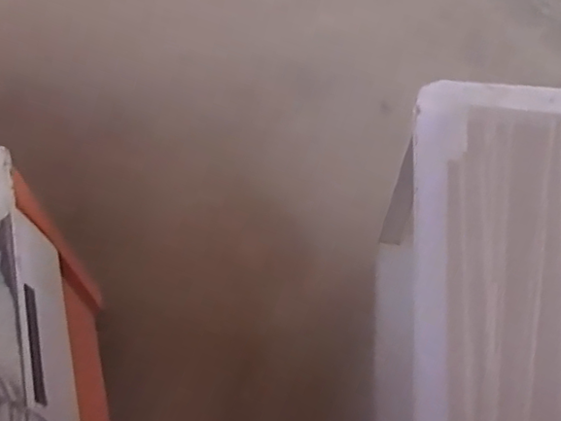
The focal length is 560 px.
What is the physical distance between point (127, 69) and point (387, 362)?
162.1cm

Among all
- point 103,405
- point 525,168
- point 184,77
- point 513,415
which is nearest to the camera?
point 513,415

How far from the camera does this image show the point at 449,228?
0.848m

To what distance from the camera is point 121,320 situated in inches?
98.73

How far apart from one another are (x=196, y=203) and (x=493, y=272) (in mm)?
1874

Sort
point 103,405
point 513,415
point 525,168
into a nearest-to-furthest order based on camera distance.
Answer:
1. point 513,415
2. point 525,168
3. point 103,405

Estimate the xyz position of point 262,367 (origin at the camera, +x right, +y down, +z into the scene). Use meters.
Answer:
(-0.047, 0.387, 1.375)

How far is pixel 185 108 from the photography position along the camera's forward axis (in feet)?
7.983

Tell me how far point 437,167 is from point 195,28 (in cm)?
176.9

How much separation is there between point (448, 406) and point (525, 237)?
24.1cm

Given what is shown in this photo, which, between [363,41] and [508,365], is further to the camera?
[363,41]

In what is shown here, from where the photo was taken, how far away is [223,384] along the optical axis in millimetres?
1362

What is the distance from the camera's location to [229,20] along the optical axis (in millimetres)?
2492

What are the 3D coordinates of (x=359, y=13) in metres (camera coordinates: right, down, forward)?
(0.366, -0.924, 2.689)

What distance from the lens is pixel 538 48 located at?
2600 mm

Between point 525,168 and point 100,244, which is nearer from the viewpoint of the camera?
point 525,168

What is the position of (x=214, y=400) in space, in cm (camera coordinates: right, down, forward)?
(-16.2, 46.2, 134.7)

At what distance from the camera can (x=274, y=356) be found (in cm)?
138.3

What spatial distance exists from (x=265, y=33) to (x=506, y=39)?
109.8 cm

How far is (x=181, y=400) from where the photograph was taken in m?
1.333

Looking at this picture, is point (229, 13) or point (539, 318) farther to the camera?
point (229, 13)

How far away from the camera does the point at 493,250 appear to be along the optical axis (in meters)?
0.764

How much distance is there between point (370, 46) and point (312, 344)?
1.673m
